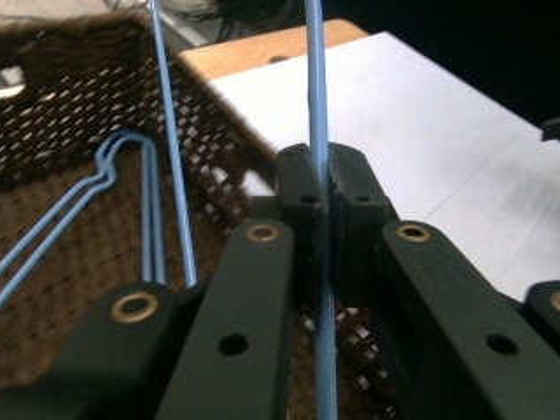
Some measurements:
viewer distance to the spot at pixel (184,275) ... 287 mm
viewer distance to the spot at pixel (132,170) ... 342 mm
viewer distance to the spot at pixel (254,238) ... 79 mm
